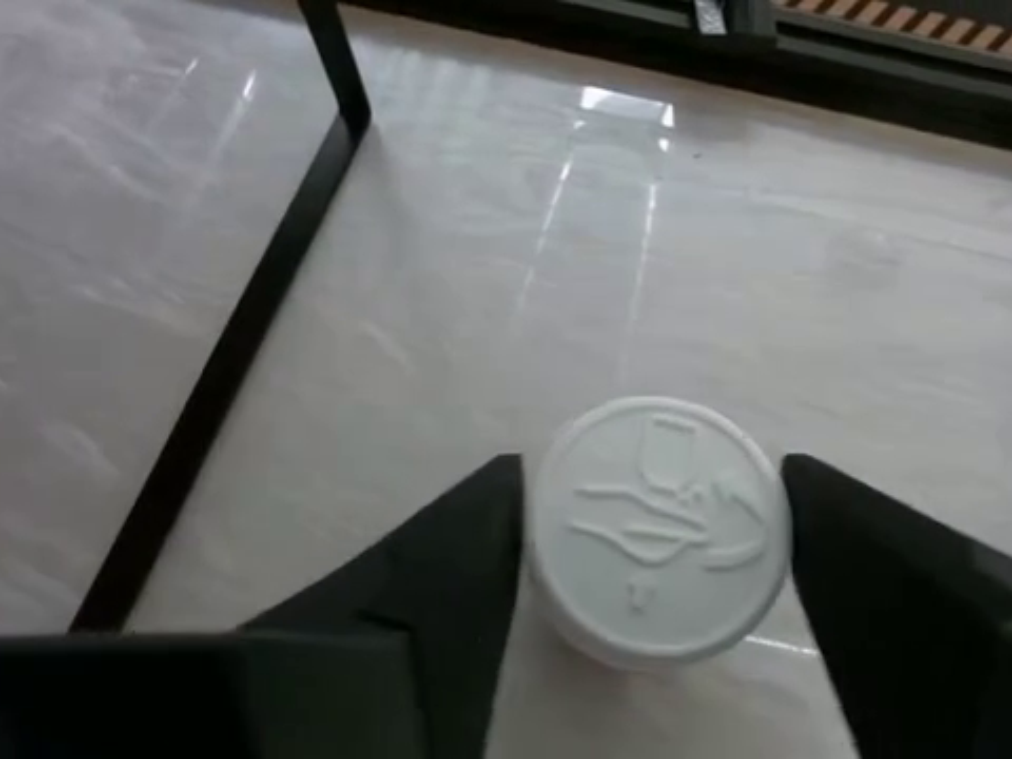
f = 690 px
The span of the white embossed cap from edge to edge is 37 mm.
The white embossed cap appears at a camera distance of 95 mm.
